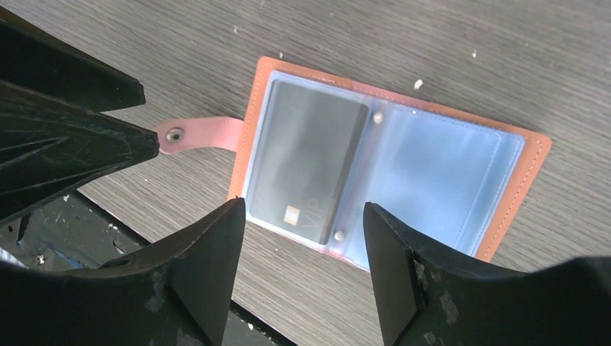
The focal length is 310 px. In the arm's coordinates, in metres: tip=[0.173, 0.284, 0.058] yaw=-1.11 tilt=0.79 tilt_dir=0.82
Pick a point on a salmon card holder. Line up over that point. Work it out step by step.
Salmon card holder: at (342, 144)
Spot straight below the gripper: (325, 192)
Error right in the image ≈ 0.011 m
Error up in the image ≈ 0.028 m
Image right, in the arm's axes = (cos(yaw), sin(yaw)) = (cos(-1.11), sin(-1.11)) = (0.445, -0.896)
Image up, in the arm's axes = (-sin(yaw), cos(yaw)) = (0.896, 0.445)
Move = error right * image right + error up * image up = 0.011 * (0.445, -0.896) + 0.028 * (0.896, 0.445) = (0.030, 0.003) m
Goal = tip + move = (0.173, 0.284) + (0.030, 0.003) = (0.203, 0.287) m
Distance to move = sqrt(0.030^2 + 0.003^2) = 0.030 m
Lined up before moving (within 0.02 m)? 0.030 >= 0.02, so no
